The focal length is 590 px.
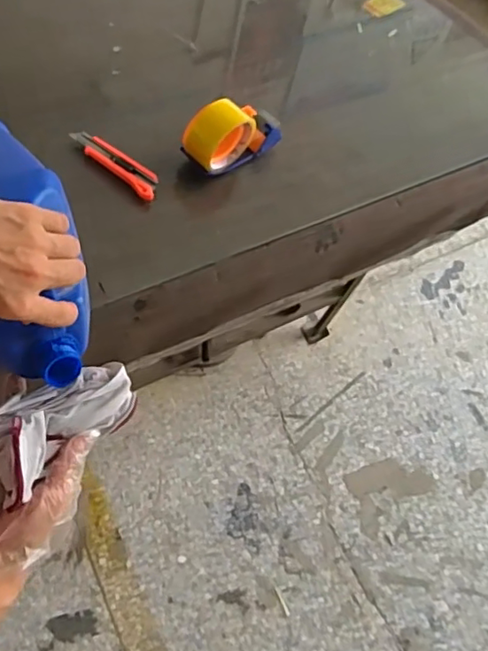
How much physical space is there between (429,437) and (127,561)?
0.81 m

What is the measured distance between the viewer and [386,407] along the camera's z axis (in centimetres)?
165.6

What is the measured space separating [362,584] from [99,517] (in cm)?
58.1

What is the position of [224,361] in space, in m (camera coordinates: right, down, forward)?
(-0.063, 0.087, 1.602)

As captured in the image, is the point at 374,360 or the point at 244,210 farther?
the point at 374,360

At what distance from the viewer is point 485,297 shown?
1953 millimetres

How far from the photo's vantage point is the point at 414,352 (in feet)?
5.82

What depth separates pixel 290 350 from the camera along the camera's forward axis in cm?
167.3

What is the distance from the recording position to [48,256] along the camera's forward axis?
392mm

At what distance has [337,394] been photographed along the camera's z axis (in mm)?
1639

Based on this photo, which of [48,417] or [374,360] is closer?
[48,417]

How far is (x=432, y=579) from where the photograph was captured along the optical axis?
1468 millimetres

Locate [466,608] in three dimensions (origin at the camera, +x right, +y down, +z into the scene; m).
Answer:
(0.448, 0.582, 1.457)

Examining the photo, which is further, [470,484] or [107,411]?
[470,484]

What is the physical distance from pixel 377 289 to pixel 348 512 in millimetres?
680

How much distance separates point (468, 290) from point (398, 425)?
0.56m

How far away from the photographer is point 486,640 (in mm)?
1437

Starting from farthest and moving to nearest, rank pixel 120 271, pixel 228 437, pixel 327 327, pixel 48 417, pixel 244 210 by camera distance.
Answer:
pixel 327 327 > pixel 228 437 > pixel 244 210 > pixel 120 271 > pixel 48 417

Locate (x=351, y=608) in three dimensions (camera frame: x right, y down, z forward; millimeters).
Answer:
(205, 578, 1394)

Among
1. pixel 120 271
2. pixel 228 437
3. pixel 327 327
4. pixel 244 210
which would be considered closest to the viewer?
pixel 120 271

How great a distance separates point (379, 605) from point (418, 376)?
0.59m

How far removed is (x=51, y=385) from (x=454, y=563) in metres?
1.26

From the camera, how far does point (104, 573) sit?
4.203ft
